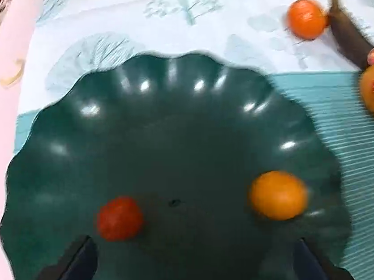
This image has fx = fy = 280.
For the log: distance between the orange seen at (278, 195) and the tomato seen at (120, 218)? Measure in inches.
Roughly 4 in in a straight line.

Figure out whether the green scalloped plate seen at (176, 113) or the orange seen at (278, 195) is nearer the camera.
Going with the orange.

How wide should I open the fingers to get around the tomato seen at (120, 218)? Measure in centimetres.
That'd be about 3 cm.

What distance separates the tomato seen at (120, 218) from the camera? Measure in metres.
The depth is 0.16 m.

